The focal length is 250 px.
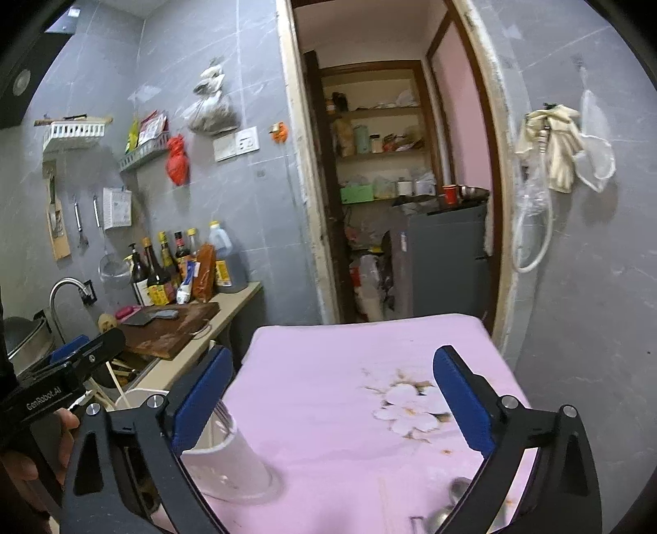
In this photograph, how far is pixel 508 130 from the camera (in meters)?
0.60

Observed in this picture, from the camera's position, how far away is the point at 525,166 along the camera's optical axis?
0.57 m

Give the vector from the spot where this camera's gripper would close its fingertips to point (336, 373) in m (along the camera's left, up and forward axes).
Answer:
(-0.009, -0.129, 0.283)

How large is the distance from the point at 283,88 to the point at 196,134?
359 millimetres

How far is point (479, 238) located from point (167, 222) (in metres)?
1.45

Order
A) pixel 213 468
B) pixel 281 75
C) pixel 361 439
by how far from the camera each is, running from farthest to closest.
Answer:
pixel 281 75 → pixel 361 439 → pixel 213 468

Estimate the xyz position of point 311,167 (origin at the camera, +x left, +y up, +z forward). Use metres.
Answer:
(0.061, 0.356, 0.767)

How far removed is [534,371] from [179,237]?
151.6 centimetres

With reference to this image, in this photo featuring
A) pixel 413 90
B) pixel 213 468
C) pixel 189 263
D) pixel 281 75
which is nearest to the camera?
pixel 213 468

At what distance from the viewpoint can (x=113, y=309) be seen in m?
0.69

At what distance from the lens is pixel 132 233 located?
796 mm

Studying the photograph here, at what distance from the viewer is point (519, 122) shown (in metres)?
0.56

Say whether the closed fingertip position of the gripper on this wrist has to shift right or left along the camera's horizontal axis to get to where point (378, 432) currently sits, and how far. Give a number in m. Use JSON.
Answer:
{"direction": "right", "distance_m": 0.064}

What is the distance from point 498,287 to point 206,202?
1184 mm

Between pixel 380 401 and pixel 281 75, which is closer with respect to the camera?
pixel 380 401

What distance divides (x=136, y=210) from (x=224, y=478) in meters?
1.06

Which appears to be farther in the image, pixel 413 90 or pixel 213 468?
pixel 413 90

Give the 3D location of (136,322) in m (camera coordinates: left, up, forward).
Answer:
(0.611, -0.144, 0.614)

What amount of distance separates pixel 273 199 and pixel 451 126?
1.45m

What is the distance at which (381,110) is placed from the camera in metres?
1.71

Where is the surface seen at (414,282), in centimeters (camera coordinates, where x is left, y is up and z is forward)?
(-41.7, -2.7, 120.4)

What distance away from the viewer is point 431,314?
49.71 inches

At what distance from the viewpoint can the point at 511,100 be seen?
540mm

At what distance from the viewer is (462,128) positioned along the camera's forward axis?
1.24 m

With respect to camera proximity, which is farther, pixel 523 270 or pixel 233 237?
pixel 233 237

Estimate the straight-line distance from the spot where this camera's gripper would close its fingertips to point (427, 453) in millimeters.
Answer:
235

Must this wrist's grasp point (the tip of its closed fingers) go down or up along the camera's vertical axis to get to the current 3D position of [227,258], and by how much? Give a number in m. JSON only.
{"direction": "up", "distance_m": 0.097}
